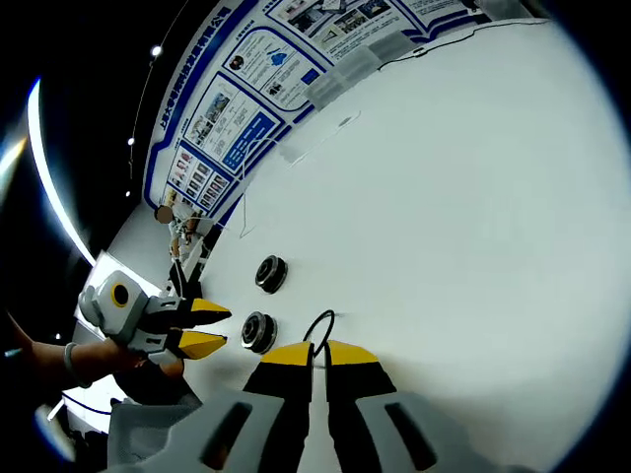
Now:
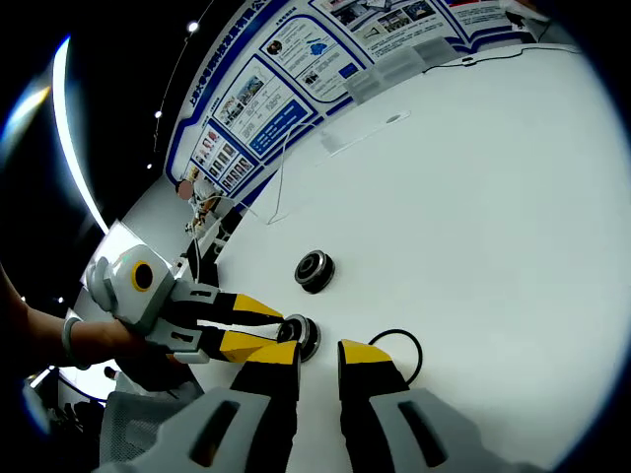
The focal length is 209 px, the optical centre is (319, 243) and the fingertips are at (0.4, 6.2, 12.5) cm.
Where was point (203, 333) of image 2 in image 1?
[168, 335]
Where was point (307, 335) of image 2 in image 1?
[264, 328]
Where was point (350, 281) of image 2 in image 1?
[302, 279]
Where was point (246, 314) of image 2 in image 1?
[201, 314]
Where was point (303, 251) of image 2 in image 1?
[263, 258]
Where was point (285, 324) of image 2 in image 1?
[247, 321]
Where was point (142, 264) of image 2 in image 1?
[118, 285]
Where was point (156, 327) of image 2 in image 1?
[135, 336]
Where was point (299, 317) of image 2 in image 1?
[257, 314]
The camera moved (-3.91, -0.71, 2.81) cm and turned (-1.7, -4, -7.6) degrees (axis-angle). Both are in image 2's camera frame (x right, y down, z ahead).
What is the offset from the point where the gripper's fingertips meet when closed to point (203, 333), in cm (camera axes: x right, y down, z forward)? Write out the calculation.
Match in image 1: (168, 335)
Lens distortion: too large to triangulate
Depth by eye ≈ 14.3 cm
Right of the camera ≈ -9.6 cm
Down from the camera ≈ 7.5 cm
From the fingertips = (right, down, depth) - fingertips = (-9.6, 7.5, 14.3) - (0.4, 6.2, 12.5) = (-10.0, 1.3, 1.8) cm
Between the fingers? no
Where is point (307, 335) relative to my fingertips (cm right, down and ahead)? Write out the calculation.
Match in image 1: (264, 328)
Lens distortion: too large to triangulate
Depth by eye ≈ 15.6 cm
Right of the camera ≈ -0.9 cm
Down from the camera ≈ 7.4 cm
From the fingertips = (right, down, depth) - fingertips = (-0.9, 7.4, 15.6) - (0.4, 6.2, 12.5) = (-1.3, 1.2, 3.1) cm
Between the fingers? no
